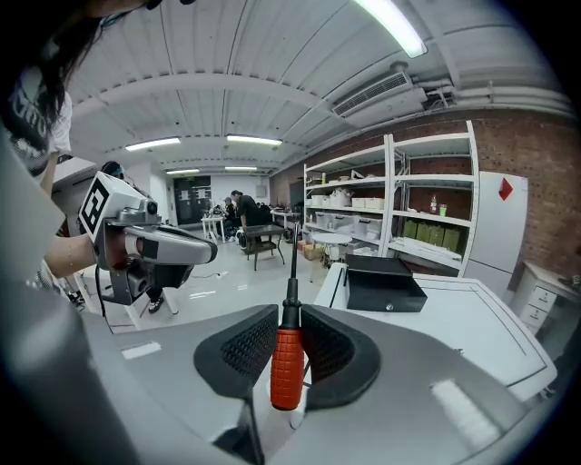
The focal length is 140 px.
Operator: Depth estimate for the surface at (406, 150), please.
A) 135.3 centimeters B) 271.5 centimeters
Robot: A
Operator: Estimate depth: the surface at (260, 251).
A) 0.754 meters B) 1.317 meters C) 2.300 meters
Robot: C
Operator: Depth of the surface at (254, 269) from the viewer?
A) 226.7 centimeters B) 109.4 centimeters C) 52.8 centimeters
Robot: A
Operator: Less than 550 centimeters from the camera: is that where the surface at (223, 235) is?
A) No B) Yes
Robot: B
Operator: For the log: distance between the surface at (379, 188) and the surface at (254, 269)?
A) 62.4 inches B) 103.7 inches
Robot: B
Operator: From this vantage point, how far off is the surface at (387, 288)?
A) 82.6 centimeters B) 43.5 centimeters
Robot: B
